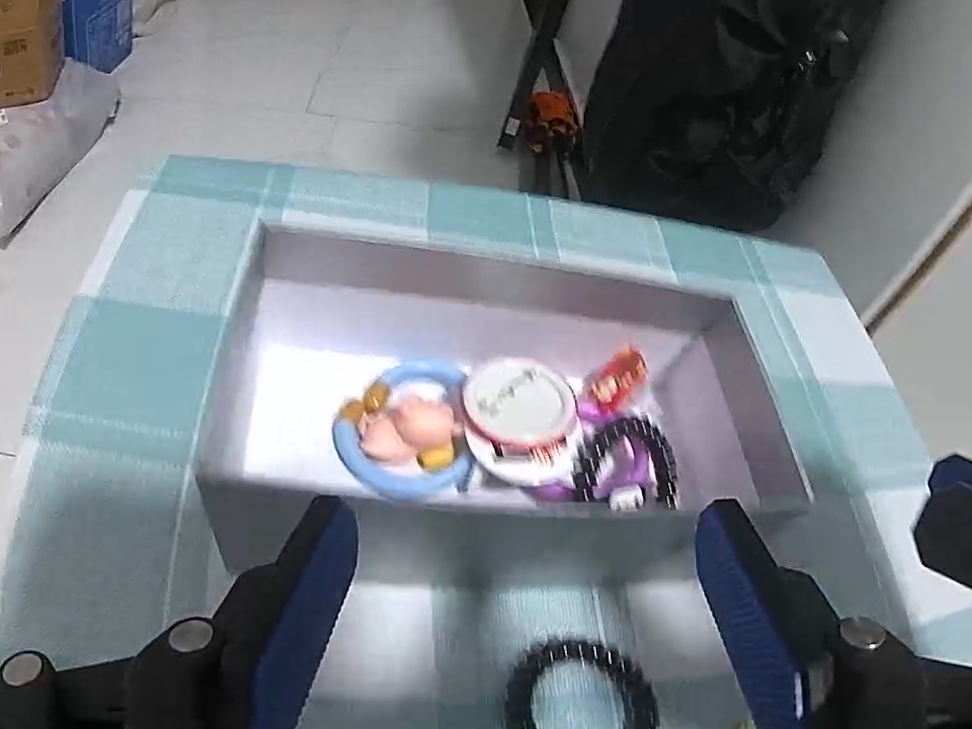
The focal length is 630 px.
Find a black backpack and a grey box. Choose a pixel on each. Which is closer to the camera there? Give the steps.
Black backpack: pixel (729, 57), depth ≈ 44.5 cm
Grey box: pixel (324, 313), depth ≈ 22.5 cm
Depths: 22.5 < 44.5
Answer: grey box
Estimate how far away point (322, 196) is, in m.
0.305
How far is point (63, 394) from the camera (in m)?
0.189
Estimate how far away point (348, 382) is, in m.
0.236
